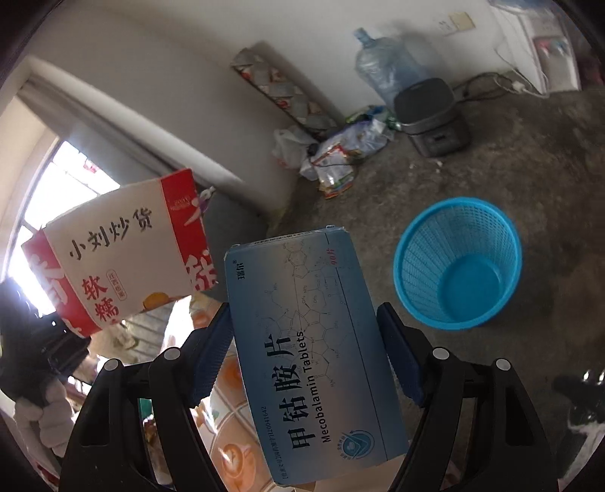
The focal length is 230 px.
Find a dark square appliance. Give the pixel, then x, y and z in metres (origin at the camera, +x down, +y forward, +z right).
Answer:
(431, 113), at (-0.421, 0.557, 0.378)

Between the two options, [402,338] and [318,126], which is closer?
[402,338]

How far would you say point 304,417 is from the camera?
0.275ft

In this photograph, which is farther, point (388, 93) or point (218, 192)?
point (218, 192)

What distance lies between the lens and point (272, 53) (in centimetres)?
94.2

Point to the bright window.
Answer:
(49, 197)

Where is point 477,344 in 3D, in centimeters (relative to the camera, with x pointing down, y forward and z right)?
(22.1, 40.4, 39.0)

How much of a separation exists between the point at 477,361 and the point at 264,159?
4.478ft

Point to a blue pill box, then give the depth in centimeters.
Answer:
(313,347), 10.1 centimeters

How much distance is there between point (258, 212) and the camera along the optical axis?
1410 mm

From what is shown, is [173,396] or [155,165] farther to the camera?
[155,165]

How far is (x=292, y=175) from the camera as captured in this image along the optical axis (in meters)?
1.396

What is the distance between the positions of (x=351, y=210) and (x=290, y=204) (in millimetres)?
506

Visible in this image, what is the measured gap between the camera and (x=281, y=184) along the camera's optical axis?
4.465ft

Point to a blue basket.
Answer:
(411,273)

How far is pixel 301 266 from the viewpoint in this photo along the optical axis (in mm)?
119

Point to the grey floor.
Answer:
[529,170]

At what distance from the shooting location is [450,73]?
2.376 ft

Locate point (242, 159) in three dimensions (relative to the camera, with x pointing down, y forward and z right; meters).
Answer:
(-0.506, 1.204, -0.378)

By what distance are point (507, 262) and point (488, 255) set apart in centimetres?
8.9

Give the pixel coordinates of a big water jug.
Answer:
(389,68)

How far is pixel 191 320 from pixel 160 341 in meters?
2.294

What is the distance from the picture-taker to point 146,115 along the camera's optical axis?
833 mm
